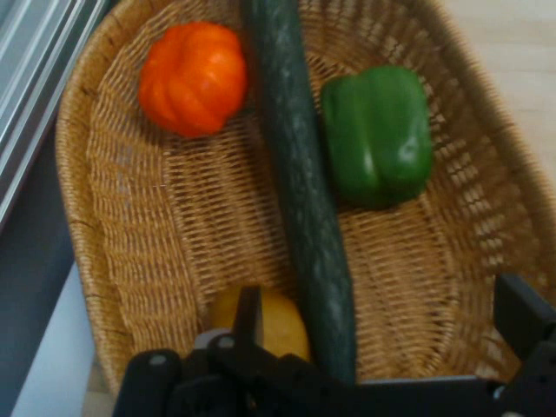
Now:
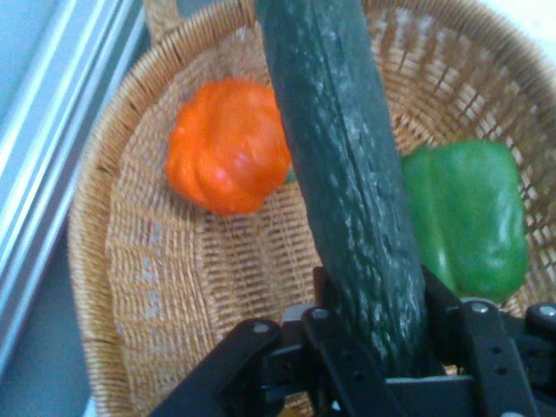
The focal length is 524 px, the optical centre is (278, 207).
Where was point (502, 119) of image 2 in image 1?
[416, 61]
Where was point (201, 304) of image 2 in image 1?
[168, 213]
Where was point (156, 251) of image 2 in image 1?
[128, 169]
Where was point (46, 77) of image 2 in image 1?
[30, 25]
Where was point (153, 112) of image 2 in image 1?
[127, 50]
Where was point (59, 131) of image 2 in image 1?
[41, 69]
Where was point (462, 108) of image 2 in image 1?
[386, 55]
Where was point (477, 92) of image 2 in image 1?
[397, 42]
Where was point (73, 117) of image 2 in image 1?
[54, 59]
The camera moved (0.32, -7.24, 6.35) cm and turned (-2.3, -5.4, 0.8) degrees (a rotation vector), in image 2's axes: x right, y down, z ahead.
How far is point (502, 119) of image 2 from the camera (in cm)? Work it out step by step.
In image 1: (416, 61)
Lens distortion: small
With the camera's turn undone = (416, 61) rotated by (2.3, 5.4, -0.8) degrees = (470, 31)
Shift in y = 31 − 119 = -88 px
Pixels from centre = 31 − 207 = -176 px
Depth = (focal length × move down − pixels from centre × move ahead) ÷ shift = (524 × (-7.24) − (-176) × 6.35) ÷ (-88) = (-3793.76 − (-1117.6)) ÷ (-88) = -2676.16 ÷ (-88) = 30.4 cm
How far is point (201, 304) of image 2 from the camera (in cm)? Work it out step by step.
In image 1: (168, 213)
Lens distortion: small
With the camera's turn undone = (168, 213) rotated by (2.3, 5.4, -0.8) degrees = (219, 193)
Shift in y = 193 − 304 = -111 px
Pixels from centre = 193 − 207 = -14 px
Depth = (focal length × move down − pixels from centre × move ahead) ÷ shift = (524 × (-7.24) − (-14) × 6.35) ÷ (-111) = (-3793.76 − (-88.9)) ÷ (-111) = -3704.86 ÷ (-111) = 33.4 cm
